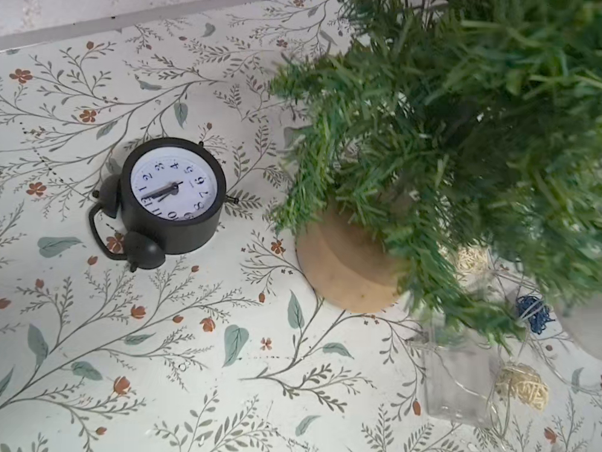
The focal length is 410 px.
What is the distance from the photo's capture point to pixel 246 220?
36.8 centimetres

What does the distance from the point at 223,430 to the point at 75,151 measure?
0.843 feet

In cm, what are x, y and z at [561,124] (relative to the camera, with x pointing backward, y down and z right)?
(-19.1, -3.9, 10.7)

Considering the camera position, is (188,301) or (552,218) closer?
(552,218)

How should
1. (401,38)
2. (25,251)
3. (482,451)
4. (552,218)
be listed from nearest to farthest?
1. (552,218)
2. (401,38)
3. (25,251)
4. (482,451)

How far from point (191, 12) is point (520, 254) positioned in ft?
1.406

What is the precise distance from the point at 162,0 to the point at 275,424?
45.9 cm

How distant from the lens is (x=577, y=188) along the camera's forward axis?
0.196m

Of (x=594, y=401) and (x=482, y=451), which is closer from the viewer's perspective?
(x=482, y=451)

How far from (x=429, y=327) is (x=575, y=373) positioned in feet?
0.512

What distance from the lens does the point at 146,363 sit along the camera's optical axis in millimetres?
279

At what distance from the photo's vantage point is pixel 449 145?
0.244 m

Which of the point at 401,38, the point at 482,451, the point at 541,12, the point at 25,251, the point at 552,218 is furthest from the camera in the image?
the point at 482,451

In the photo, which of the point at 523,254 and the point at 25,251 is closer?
the point at 523,254

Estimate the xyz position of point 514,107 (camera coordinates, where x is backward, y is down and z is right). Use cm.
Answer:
(-20.8, -5.0, 9.6)

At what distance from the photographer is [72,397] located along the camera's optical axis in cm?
25.1

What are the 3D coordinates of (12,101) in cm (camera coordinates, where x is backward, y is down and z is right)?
(-34.6, -10.6, -26.4)

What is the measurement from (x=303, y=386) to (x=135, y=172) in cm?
20.7

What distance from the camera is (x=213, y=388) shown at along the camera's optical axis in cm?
28.7

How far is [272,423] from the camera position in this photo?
0.950 feet

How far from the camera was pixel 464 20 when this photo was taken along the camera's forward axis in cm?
19.9

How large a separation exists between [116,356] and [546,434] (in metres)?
0.366

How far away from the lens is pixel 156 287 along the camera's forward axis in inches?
12.18
